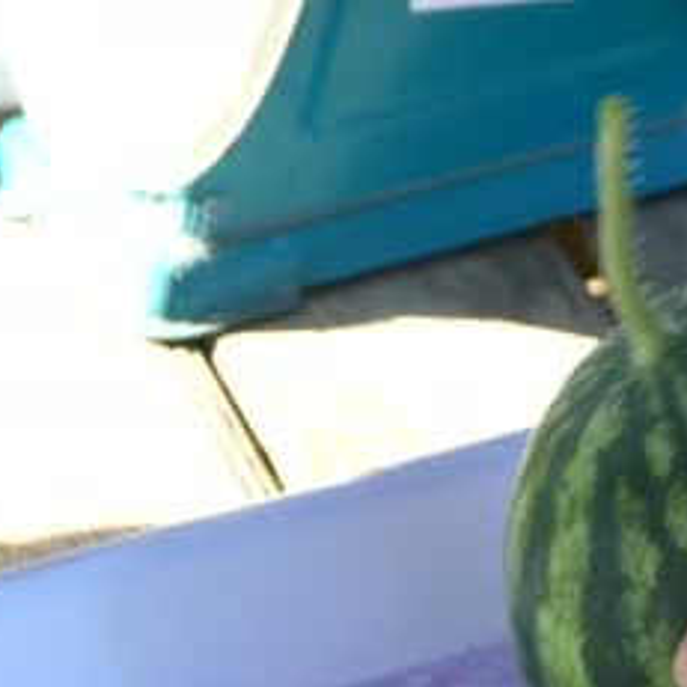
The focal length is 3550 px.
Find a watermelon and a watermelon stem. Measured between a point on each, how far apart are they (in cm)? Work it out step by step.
Watermelon: at (679, 542), depth ~ 111.3 cm
Watermelon stem: at (623, 233), depth ~ 114.9 cm
Gap in the image plane ~ 10.2 cm
Depth gap = 114.9 - 111.3 = 3.6 cm
Distance = sqrt(gap in the image plane**2 + depth gap**2) = sqrt(10.2**2 + 3.6**2) = 10.8 cm
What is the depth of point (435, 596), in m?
1.369
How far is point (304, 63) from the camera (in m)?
1.608
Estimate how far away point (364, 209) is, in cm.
167.6
